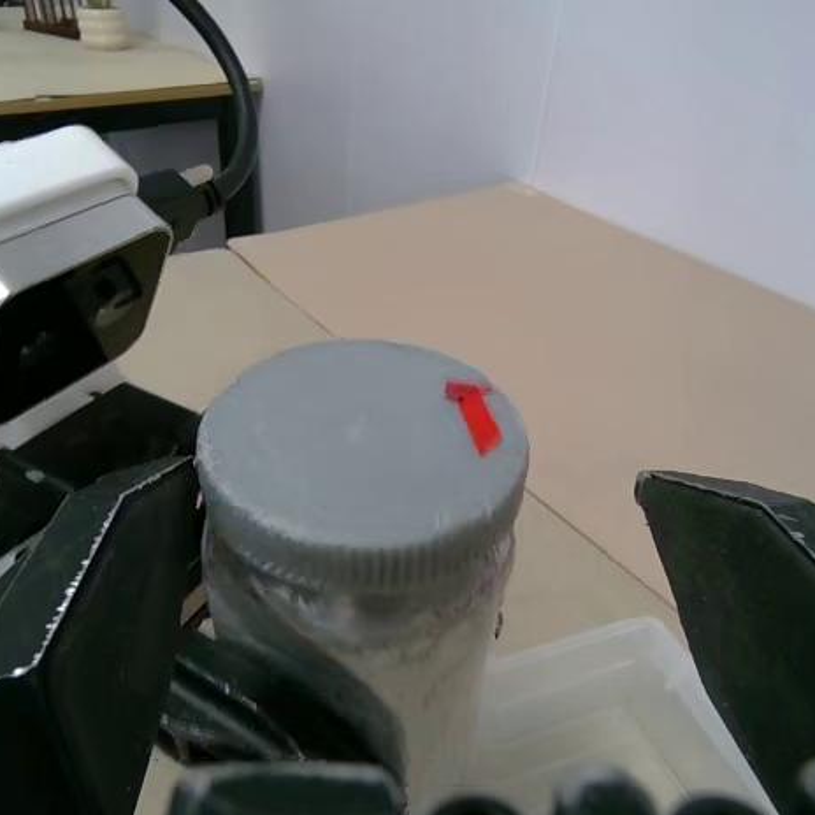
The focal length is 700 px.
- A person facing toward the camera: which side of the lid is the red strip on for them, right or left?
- Left
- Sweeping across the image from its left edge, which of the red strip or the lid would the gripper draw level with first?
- The lid
